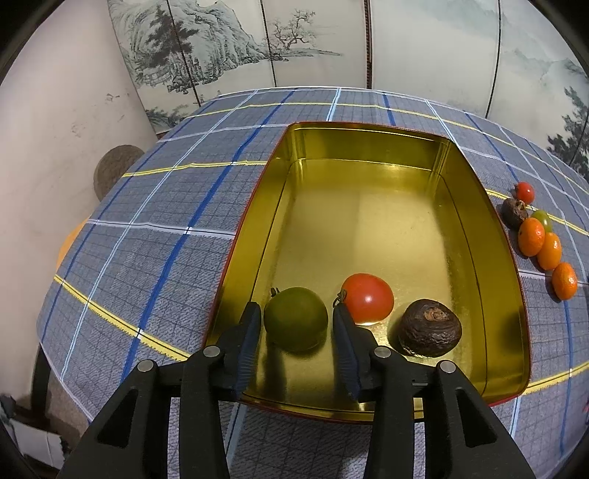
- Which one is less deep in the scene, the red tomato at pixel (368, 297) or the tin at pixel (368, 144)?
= red tomato
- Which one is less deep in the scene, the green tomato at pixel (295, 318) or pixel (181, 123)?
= green tomato at pixel (295, 318)
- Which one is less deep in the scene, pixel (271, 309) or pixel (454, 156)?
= pixel (271, 309)
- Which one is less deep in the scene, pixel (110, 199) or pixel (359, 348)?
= pixel (359, 348)
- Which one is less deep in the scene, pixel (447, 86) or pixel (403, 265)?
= pixel (403, 265)
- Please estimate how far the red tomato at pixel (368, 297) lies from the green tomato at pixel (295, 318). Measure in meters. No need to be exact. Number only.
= 0.04
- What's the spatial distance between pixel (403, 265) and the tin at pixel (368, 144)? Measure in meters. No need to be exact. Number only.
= 0.13
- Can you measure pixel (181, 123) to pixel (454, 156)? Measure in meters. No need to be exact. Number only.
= 0.51
